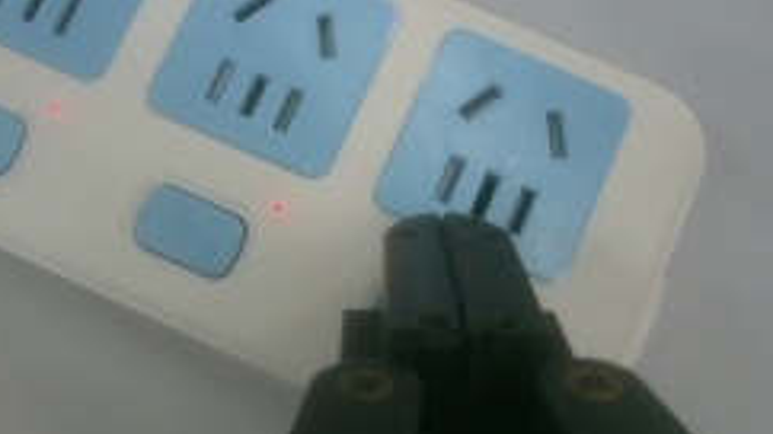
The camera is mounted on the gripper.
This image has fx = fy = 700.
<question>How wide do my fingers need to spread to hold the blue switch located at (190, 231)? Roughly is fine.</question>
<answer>roughly 1 cm</answer>
